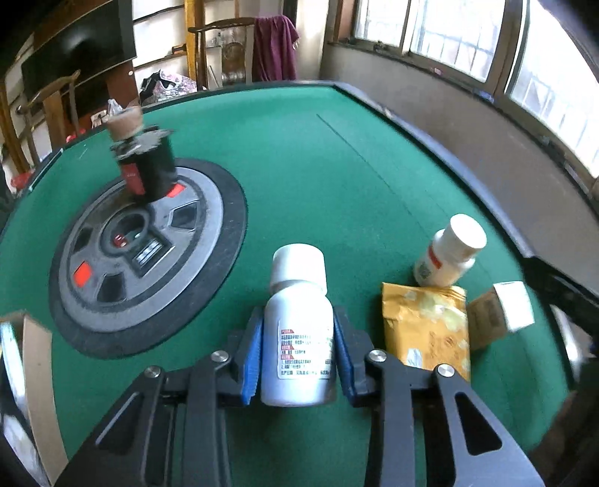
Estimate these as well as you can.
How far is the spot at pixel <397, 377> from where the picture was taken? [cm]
6.2 centimetres

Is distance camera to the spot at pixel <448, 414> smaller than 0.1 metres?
yes

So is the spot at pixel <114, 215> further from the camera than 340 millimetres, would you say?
no

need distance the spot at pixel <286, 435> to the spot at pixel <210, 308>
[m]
0.092 metres

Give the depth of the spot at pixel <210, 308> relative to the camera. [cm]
13.9 centimetres

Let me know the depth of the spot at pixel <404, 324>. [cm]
11.7 centimetres

